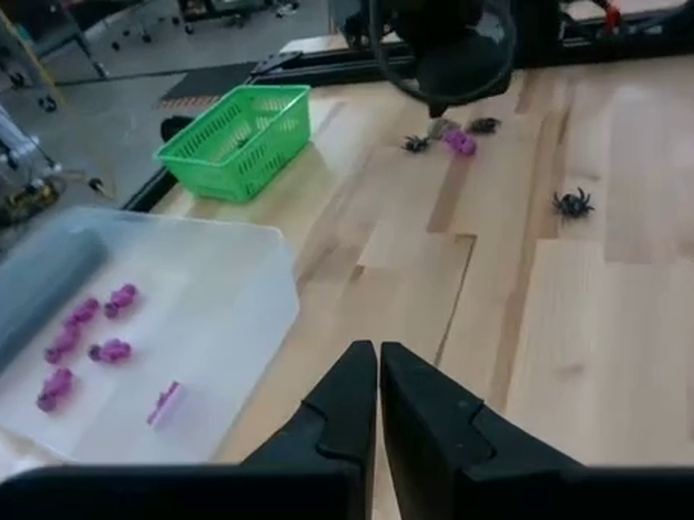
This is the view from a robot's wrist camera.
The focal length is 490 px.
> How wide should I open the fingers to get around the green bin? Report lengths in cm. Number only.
16.9
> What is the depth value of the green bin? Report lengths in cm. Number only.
47.1
